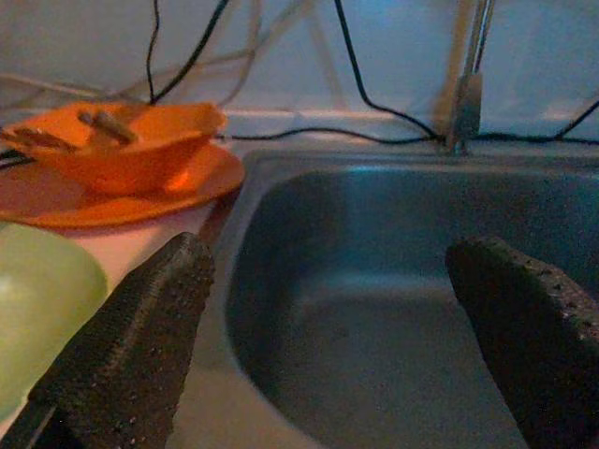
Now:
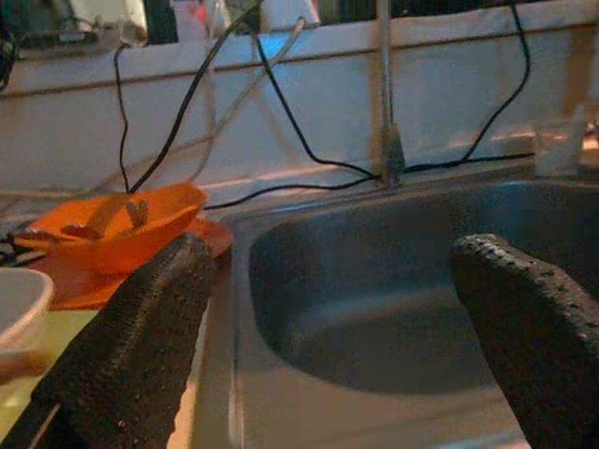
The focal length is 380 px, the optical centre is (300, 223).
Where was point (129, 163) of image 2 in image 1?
[157, 69]
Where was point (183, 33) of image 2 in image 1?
out of view
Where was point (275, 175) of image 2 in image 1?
[320, 114]
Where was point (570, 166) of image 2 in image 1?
out of view
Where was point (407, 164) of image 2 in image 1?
[482, 129]
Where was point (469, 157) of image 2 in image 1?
[565, 135]
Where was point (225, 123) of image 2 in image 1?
[268, 37]
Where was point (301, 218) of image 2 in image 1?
[336, 170]
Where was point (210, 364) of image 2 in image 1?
hidden
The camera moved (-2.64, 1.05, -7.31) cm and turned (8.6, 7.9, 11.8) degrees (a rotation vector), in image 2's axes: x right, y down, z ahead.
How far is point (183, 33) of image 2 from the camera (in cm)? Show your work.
In image 1: out of view, so can't triangulate
Depth by eye ≈ 54.1 cm
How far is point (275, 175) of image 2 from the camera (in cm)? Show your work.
In image 1: (320, 114)
Lens distortion: small
Without the rotation = (320, 114) rotated by (-8.6, -7.9, -11.8) degrees = (252, 176)
Parallax in x = 252 − 275 = -23 px
Pixels from centre = 252 − 300 = -48 px
Depth = (focal length × move right − pixels from centre × move ahead) / parallax = (380 × (-2.64) − (-48) × (-7.31)) / (-23) = (-1003.2 − 350.88) / (-23) = -1354.08 / (-23) = 58.9 cm
